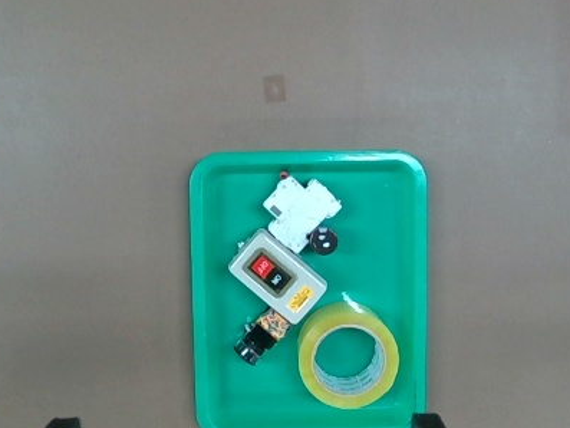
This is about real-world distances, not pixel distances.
Input: How far does point (241, 375) sit from point (442, 226)? Reply in plain English.
Output: My estimate is 295 millimetres.
Input: How far does point (206, 223) sit from point (418, 32)? Reply in plain English.
Output: My estimate is 324 millimetres.
Input: How far does point (94, 286) sit from point (526, 299)? Reply in plain English.
Output: My estimate is 511 millimetres.
Input: Find the depth of point (442, 226). Reply in plain English.
Output: I'd estimate 654 millimetres.
Input: Estimate the distance from the camera to point (418, 32). Reply in plain English.
Output: Roughly 633 millimetres from the viewpoint.
